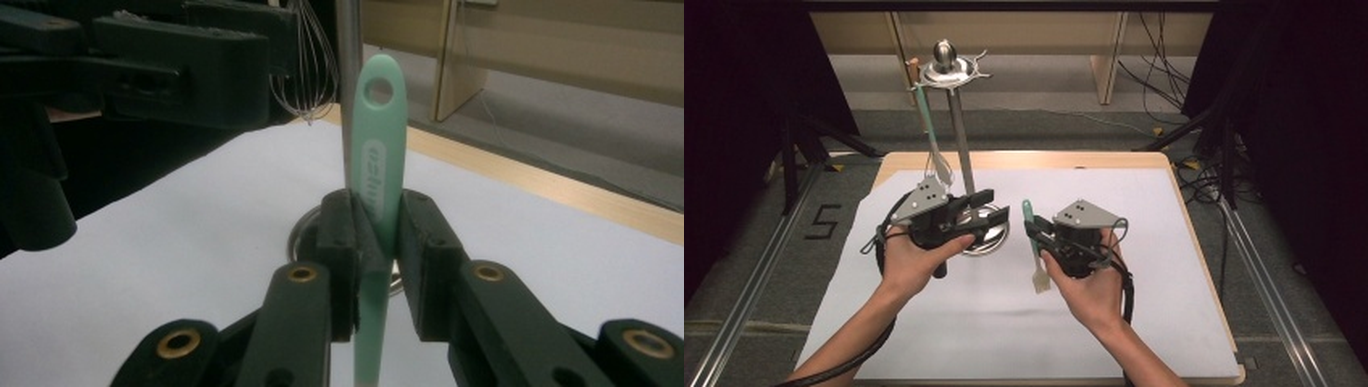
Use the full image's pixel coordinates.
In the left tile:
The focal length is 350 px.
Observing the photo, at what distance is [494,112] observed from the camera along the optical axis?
1828mm

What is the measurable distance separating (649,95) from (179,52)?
1573mm

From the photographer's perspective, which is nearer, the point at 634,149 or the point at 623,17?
the point at 623,17

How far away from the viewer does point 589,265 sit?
0.335 metres

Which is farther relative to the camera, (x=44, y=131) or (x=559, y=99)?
(x=559, y=99)

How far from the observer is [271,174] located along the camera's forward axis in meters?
0.463

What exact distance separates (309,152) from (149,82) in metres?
0.378

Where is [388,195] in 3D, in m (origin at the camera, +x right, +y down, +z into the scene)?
(0.013, 0.000, 0.096)

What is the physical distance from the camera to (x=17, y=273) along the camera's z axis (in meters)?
0.353

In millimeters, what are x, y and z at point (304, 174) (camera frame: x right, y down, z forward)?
(-48, -26, 461)

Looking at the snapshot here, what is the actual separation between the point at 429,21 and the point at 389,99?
1.670m

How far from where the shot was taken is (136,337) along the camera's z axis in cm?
29.5

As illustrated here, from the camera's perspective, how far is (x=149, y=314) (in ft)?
1.020

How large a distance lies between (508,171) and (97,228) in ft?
1.692

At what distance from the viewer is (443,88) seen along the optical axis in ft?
5.451

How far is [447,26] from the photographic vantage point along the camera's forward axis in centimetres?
149.3

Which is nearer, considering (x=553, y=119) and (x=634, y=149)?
(x=634, y=149)
